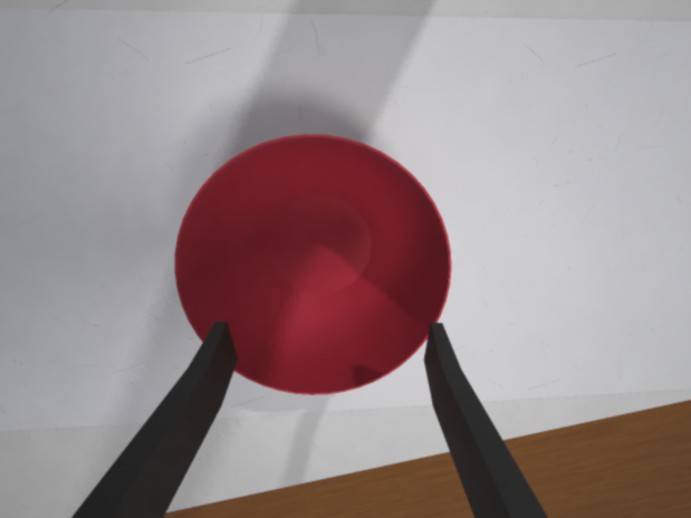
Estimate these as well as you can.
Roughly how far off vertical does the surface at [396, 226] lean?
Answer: 43°
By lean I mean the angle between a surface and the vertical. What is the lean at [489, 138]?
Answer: 90°
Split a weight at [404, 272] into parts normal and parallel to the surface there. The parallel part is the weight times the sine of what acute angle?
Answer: 54°
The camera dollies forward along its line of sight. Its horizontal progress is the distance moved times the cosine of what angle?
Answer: 73°
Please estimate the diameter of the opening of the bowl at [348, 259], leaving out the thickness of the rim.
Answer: 0.126 meters
